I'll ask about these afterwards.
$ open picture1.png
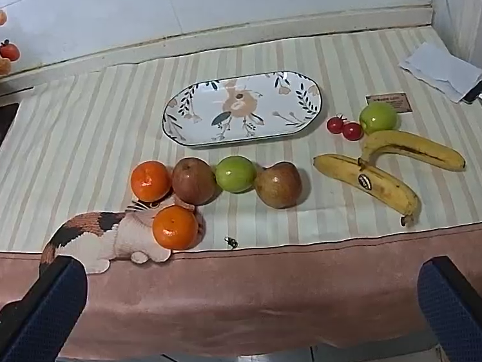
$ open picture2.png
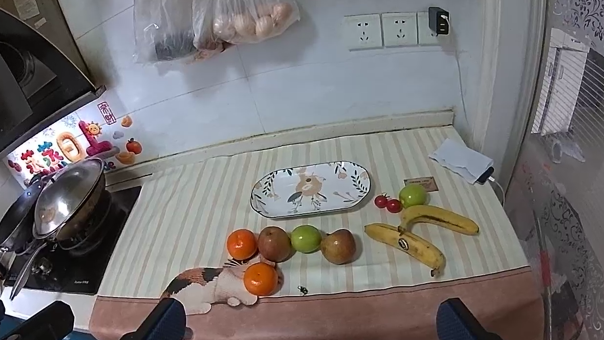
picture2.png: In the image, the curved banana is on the right.
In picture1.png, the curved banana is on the right.
